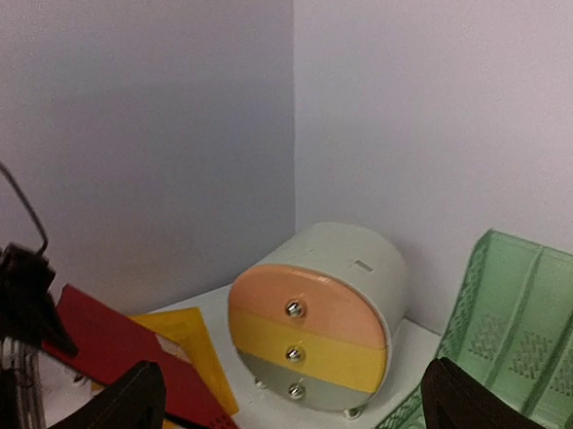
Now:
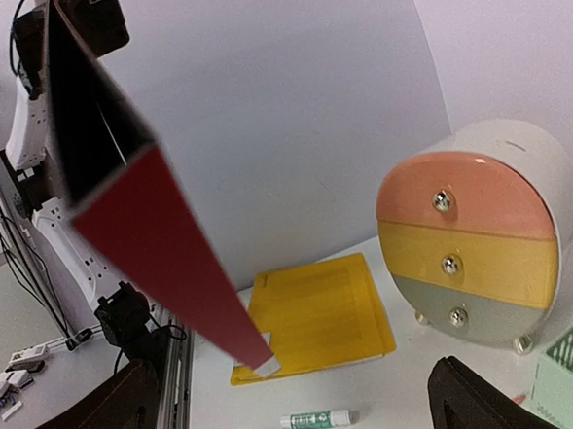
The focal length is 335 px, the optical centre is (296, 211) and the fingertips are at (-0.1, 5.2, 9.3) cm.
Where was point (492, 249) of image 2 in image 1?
[333, 349]
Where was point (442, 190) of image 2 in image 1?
[295, 299]
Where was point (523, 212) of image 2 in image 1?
[363, 328]
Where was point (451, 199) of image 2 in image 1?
[303, 308]
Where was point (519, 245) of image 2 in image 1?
[356, 349]
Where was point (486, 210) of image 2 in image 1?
[332, 321]
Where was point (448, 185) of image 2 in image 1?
[302, 297]
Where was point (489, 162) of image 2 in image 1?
[340, 288]
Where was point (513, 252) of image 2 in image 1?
[350, 353]
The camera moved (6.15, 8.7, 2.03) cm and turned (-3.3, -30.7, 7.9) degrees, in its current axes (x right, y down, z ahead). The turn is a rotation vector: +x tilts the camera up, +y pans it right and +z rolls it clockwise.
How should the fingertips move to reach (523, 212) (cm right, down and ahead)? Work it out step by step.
Match in image 1: (363, 328)
Lens distortion: too large to triangulate
Depth by eye ≈ 24.3 cm
Right of the camera ≈ 19.6 cm
Down from the camera ≈ 0.1 cm
From the fingertips = (right, down, depth) - fingertips = (19.6, 0.1, 24.3) - (-0.1, 5.2, 9.3) = (19.7, -5.1, 15.0) cm
Between the fingers? no
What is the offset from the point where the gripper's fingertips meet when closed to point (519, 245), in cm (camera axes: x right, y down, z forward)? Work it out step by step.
Match in image 1: (356, 349)
Lens distortion: too large to triangulate
Depth by eye ≈ 25.7 cm
Right of the camera ≈ 20.2 cm
Down from the camera ≈ 3.1 cm
From the fingertips = (right, down, depth) - fingertips = (20.2, 3.1, 25.7) - (-0.1, 5.2, 9.3) = (20.3, -2.1, 16.4) cm
Between the fingers? no
